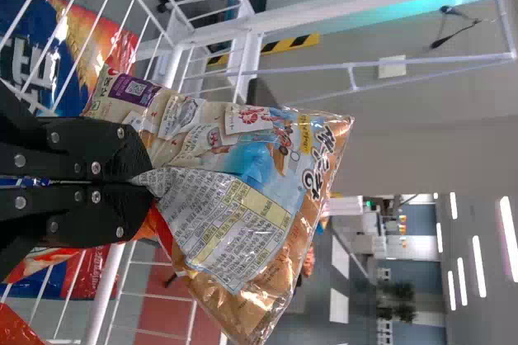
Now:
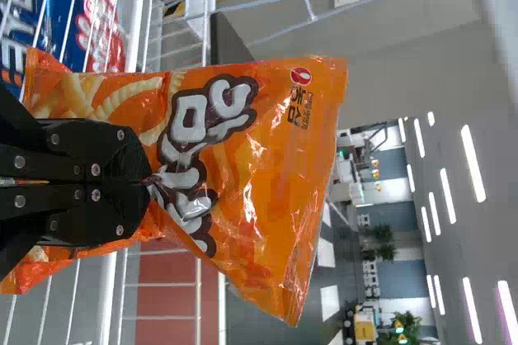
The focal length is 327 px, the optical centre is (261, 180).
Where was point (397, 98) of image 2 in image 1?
[434, 173]
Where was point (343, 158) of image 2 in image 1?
[370, 208]
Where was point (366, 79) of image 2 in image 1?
[403, 153]
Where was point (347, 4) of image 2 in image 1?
[391, 78]
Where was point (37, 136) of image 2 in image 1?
on the gripper
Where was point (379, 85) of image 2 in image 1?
[416, 159]
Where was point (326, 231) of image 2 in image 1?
[342, 283]
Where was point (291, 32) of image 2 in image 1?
[330, 97]
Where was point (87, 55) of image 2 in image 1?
hidden
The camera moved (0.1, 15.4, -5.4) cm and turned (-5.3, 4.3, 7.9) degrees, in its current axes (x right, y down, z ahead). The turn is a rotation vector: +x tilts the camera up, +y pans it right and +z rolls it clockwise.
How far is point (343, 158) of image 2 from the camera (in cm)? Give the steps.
In image 1: (370, 208)
Lens distortion: small
Without the rotation = (370, 208) rotated by (5.3, -4.3, -7.9) degrees = (344, 164)
Disparity in y = 164 - 158 = 6 px, too small to triangulate
Depth by eye ≈ 747.2 cm
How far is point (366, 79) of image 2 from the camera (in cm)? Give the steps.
In image 1: (403, 153)
Lens distortion: small
Without the rotation = (403, 153) rotated by (5.3, -4.3, -7.9) degrees = (370, 106)
Disparity in y = 106 - 79 = 27 px
Pixels from centre = 106 - 180 = -74 px
Depth = (focal length × move down - pixels from centre × move ahead) / disparity = (327 × 15.4 - (-74) × (-5.4)) / 27 = (5035.8 - 399.6) / 27 = 4636.2 / 27 = 171.7 cm
